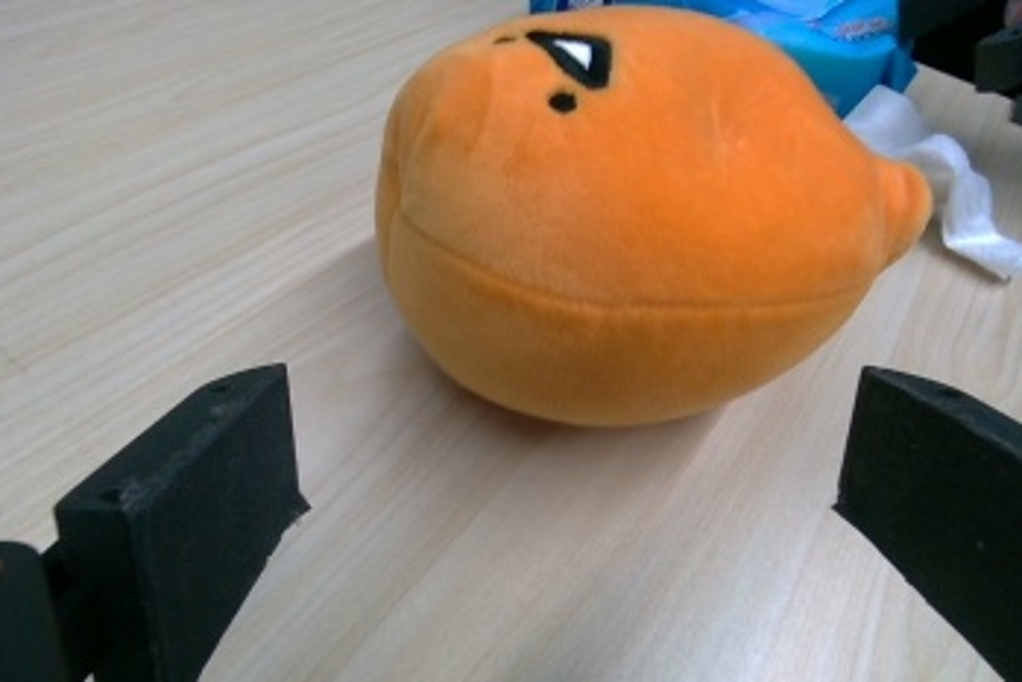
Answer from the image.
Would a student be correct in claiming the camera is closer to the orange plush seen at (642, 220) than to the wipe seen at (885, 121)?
yes
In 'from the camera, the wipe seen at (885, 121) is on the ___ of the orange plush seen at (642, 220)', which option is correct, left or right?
right
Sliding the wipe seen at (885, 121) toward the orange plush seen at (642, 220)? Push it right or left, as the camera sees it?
left
